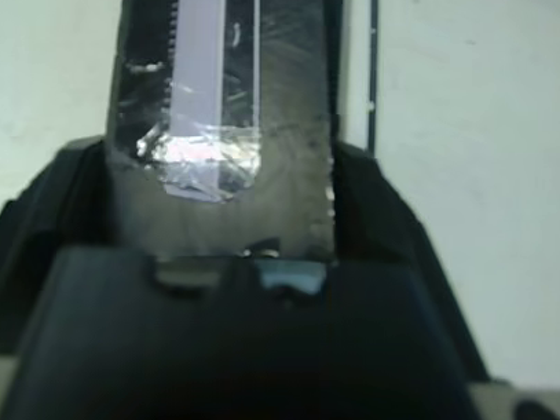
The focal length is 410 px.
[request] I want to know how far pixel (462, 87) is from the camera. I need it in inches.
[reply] Approximately 7.8 in.
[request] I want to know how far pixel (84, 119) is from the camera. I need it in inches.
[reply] Approximately 5.0 in.
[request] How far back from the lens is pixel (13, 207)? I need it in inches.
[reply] Approximately 2.9 in.
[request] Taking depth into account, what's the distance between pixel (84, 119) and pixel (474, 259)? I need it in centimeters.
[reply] Approximately 15.1 cm.
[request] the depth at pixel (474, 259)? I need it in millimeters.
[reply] Approximately 167 mm.
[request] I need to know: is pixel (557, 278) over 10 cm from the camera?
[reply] Yes.
